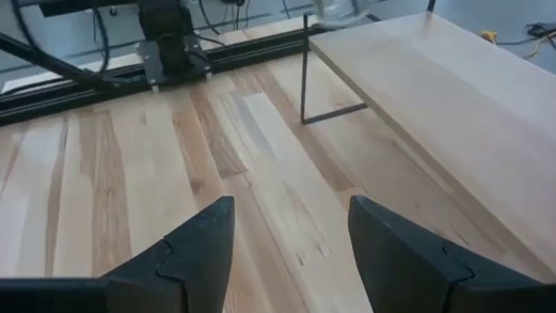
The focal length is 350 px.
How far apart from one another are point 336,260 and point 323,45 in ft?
0.88

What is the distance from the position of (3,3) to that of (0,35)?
4.15m

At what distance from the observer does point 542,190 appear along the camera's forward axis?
26.5 cm

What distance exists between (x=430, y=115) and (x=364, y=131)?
0.21 metres

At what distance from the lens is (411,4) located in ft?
9.95

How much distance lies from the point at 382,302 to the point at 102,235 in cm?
41.9

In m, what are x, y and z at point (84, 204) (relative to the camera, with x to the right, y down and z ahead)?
(-0.264, 0.066, 0.458)

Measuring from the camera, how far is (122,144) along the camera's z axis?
0.55m

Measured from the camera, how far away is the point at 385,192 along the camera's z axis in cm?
45.7

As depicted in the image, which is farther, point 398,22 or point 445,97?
point 398,22

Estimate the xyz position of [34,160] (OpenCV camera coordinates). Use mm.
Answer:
(-387, 7, 526)

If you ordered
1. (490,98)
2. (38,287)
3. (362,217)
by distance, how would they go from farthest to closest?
(490,98)
(362,217)
(38,287)

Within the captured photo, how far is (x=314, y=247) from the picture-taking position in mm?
402

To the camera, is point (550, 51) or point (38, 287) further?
point (550, 51)

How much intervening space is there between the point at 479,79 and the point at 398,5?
303.4 cm

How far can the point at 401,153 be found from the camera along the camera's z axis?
0.51 m

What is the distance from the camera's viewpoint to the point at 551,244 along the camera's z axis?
0.23m

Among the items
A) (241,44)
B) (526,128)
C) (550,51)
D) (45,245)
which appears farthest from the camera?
(550,51)

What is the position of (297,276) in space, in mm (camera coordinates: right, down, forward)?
(20, 129, 377)

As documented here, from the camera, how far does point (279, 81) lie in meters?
0.67

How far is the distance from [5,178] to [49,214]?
0.12 m

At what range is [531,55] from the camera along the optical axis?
7.729 ft

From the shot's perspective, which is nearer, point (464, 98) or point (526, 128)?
point (526, 128)
